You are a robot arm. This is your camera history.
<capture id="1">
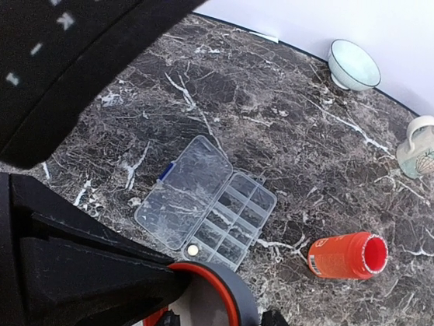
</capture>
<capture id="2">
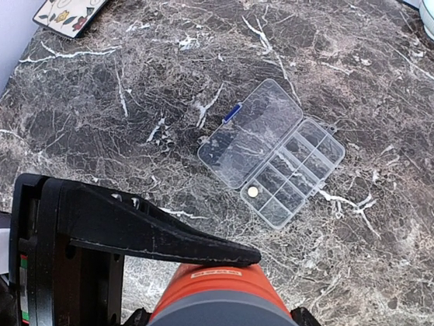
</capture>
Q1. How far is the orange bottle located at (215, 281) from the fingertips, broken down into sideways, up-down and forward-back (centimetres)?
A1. left 0.2, up 2.7, back 0.3

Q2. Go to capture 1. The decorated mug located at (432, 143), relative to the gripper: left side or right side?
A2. right

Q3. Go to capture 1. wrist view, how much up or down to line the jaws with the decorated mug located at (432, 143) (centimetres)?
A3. up 0.8

